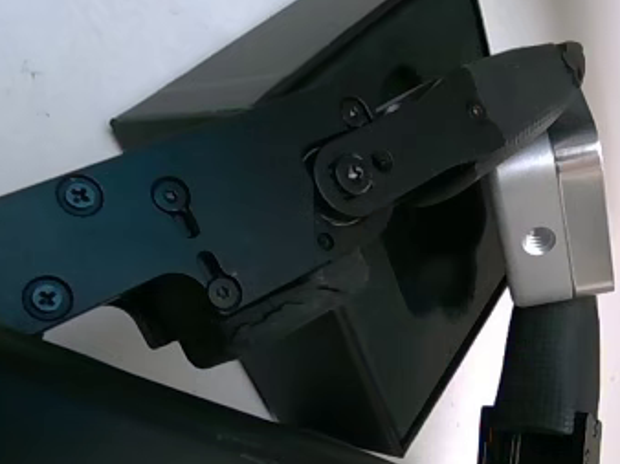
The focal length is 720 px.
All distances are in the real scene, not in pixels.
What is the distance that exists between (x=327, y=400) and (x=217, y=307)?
0.088 m

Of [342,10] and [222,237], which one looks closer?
[222,237]

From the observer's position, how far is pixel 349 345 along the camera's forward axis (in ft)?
0.493

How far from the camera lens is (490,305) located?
194mm

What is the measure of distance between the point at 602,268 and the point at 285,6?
0.101m

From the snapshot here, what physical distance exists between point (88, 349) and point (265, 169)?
75 mm

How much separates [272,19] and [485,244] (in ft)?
0.252

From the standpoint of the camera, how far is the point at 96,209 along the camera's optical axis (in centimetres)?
7.8

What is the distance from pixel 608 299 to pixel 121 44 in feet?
1.134

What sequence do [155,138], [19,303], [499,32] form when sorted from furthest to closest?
[499,32] > [155,138] > [19,303]

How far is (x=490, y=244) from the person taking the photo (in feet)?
0.628

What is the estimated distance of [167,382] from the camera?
162mm

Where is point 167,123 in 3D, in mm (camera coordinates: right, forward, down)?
(-25, 140, -19)

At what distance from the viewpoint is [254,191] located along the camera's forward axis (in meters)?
0.087

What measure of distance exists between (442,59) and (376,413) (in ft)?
0.273

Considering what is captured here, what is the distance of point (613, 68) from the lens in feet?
1.265

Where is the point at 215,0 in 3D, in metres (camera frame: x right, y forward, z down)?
(-0.020, 0.170, -0.050)

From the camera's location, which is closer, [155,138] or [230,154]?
[230,154]

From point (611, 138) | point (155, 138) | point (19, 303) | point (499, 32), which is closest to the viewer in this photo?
point (19, 303)

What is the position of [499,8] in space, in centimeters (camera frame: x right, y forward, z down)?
(7.2, 27.6, -8.5)

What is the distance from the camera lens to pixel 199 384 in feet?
0.552

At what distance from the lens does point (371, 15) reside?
0.492 feet

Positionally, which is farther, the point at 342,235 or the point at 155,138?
the point at 155,138
